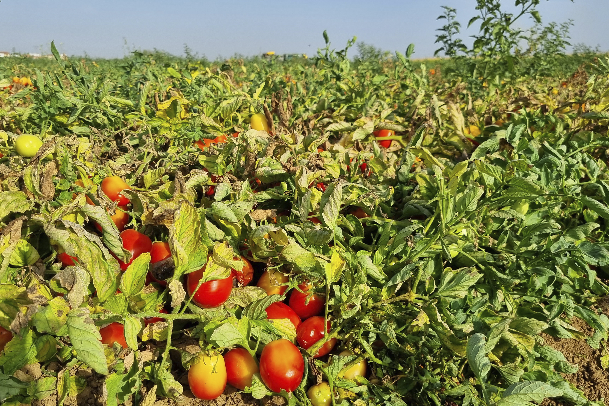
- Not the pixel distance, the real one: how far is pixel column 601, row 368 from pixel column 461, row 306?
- 25.0 centimeters
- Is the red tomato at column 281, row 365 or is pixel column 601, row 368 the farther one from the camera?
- pixel column 601, row 368
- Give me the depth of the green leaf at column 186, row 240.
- 64.1 centimeters
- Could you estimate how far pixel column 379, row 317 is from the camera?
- 72.8 centimeters
